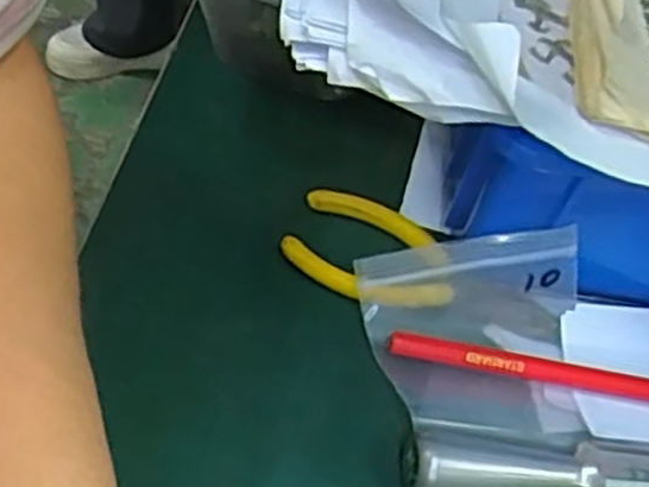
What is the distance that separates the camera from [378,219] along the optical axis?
1.184ft

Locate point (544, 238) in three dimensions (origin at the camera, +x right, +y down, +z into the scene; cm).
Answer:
(7.8, -0.1, 31.9)

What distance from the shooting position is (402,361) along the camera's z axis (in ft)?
1.053

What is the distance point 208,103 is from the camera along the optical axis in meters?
0.414

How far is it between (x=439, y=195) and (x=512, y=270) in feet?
0.230

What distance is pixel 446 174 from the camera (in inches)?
15.35

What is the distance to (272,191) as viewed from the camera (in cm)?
38.5

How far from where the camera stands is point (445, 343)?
32.0 centimetres

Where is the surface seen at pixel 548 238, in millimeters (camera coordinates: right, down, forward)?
(79, -1, 319)

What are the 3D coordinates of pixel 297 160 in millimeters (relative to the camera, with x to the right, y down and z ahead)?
(-14, -38, 394)

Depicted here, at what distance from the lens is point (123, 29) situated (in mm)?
1450

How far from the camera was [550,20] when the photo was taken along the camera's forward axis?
0.305 m

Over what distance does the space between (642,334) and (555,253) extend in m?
0.052

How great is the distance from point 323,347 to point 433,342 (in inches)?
1.59

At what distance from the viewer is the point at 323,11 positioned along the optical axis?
273mm
